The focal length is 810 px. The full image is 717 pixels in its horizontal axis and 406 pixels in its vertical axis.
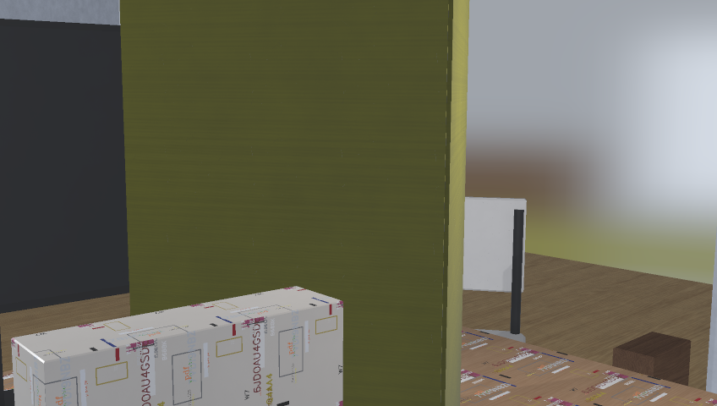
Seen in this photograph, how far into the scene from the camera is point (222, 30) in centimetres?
63.9

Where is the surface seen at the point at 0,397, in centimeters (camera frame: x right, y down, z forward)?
(-46.7, 25.3, 106.1)

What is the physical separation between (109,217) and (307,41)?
0.594 m

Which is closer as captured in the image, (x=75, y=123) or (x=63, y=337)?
(x=63, y=337)

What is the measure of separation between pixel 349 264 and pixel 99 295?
596 mm

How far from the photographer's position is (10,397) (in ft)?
3.655

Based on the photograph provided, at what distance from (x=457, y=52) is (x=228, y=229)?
24.5 cm

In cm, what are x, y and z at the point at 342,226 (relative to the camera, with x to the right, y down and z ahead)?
(-1.2, 1.8, 64.4)

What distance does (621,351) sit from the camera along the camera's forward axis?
2802 mm

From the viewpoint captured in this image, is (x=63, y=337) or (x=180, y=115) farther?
(x=180, y=115)

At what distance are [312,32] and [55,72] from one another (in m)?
0.555

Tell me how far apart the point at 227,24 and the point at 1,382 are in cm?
67.1

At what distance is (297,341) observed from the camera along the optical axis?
53.8 centimetres

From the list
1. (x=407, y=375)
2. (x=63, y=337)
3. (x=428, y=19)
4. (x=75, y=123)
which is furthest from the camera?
(x=75, y=123)

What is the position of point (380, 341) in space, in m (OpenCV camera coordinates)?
(0.017, 0.111, 0.651)

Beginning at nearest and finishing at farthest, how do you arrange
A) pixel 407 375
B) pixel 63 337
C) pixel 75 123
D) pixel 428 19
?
pixel 63 337 → pixel 428 19 → pixel 407 375 → pixel 75 123

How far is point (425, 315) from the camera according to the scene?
0.642 meters

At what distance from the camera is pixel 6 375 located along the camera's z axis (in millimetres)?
1228

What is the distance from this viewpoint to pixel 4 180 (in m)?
1.026

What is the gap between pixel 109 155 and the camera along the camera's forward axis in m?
1.109

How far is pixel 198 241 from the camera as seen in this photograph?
666mm

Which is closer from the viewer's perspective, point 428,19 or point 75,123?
point 428,19

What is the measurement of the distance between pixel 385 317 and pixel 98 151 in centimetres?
60.7
